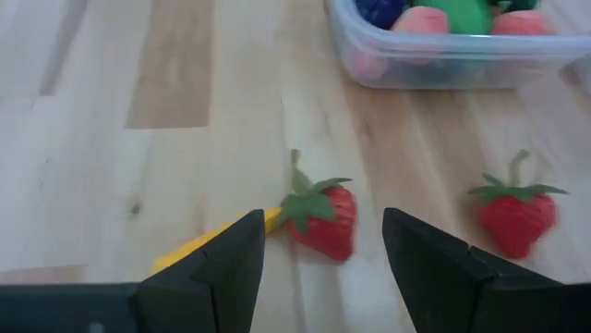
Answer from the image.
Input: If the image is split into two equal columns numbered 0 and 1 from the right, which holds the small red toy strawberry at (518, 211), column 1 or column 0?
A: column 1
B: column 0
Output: B: column 0
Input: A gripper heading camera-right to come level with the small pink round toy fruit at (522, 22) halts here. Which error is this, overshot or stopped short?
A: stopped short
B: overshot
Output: A: stopped short
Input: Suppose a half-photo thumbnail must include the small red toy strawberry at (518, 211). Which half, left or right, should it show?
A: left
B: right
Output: B: right
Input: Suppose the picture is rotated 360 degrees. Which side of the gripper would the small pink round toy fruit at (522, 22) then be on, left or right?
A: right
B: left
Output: A: right
